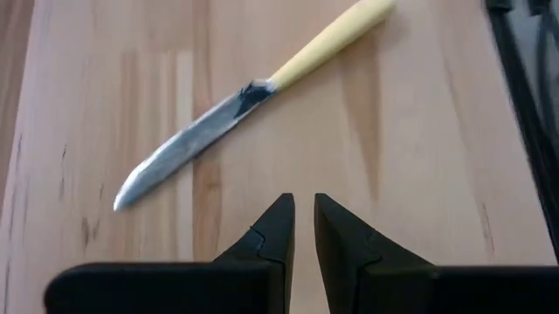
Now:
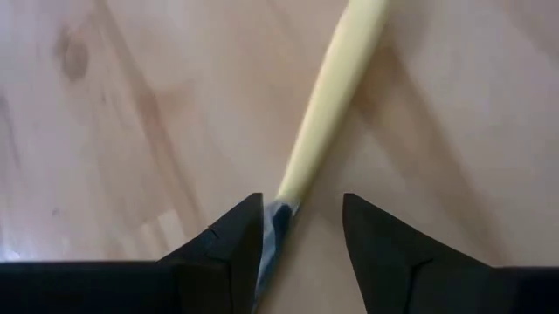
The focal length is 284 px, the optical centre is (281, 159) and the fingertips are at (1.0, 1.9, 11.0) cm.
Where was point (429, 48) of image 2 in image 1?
[395, 52]
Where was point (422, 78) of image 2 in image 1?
[383, 66]
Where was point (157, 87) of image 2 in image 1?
out of view
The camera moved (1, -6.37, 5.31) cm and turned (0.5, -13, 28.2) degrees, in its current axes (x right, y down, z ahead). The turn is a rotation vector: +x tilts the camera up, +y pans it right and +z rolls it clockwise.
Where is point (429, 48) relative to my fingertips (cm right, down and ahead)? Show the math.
Match in image 1: (395, 52)
Lens distortion: small
Without the rotation = (395, 52) rotated by (-0.5, 13, -28.2) degrees = (401, -17)
Parallax in y = -17 - 48 = -65 px
Pixels from centre = -17 - 159 = -176 px
Depth = (focal length * move down - pixels from centre * move ahead) / parallax = (284 * (-6.37) - (-176) * 5.31) / (-65) = (-1809.08 - (-934.56)) / (-65) = -874.52 / (-65) = 13.5 cm
Right of the camera = (x - centre x) * depth / focal length = (429 - 281) * 13.5 / 284 = 7.0 cm
Down from the camera = (y - centre y) * depth / focal length = (48 - 159) * 13.5 / 284 = -5.3 cm
From the fingertips = (right, down, depth) - fingertips = (7.0, -5.3, 13.5) - (1.0, 1.9, 11.0) = (6.0, -7.2, 2.5) cm
Would the fingertips close on that exact spot? no
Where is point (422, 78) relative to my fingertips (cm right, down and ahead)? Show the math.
Match in image 1: (383, 66)
Lens distortion: small
Without the rotation = (383, 66) rotated by (-0.5, 13, -28.2) degrees = (396, 3)
Parallax in y = 3 - 78 = -75 px
Pixels from centre = 3 - 159 = -156 px
Depth = (focal length * move down - pixels from centre * move ahead) / parallax = (284 * (-6.37) - (-156) * 5.31) / (-75) = (-1809.08 - (-828.36)) / (-75) = -980.72 / (-75) = 13.1 cm
Right of the camera = (x - centre x) * depth / focal length = (422 - 281) * 13.1 / 284 = 6.5 cm
Down from the camera = (y - centre y) * depth / focal length = (78 - 159) * 13.1 / 284 = -3.7 cm
From the fingertips = (right, down, depth) - fingertips = (6.5, -3.7, 13.1) - (1.0, 1.9, 11.0) = (5.5, -5.6, 2.1) cm
Would the fingertips close on that exact spot? no
